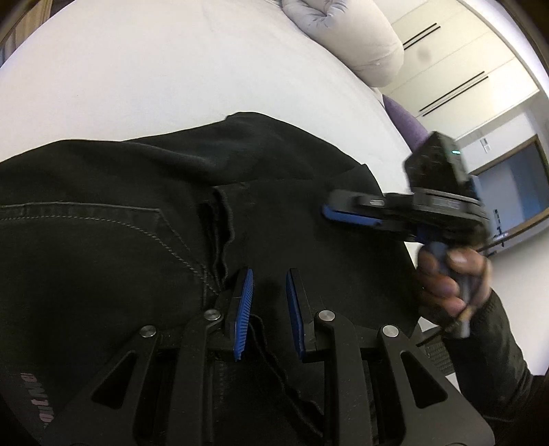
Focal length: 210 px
Prompt: Range to the spot at (150, 239)? Reply in plain English.
Response: That's 4.1 inches.

Prompt: How far off is the spot at (261, 331) from whoever took this picture? Reply in plain English.
Response: About 4.6 inches.

Prompt: camera to the spot at (139, 325) distance pls
Reply in plain English.
Response: 3.3 inches.

Prompt: So how far away from us is the spot at (314, 320) in this picture? Reply in plain English.
Response: It's 2.9 inches away.

Prompt: Of the spot at (321, 152) and the spot at (87, 246), which sits deeper in the scene? Reply in plain English.
Response: The farther one is the spot at (321, 152).

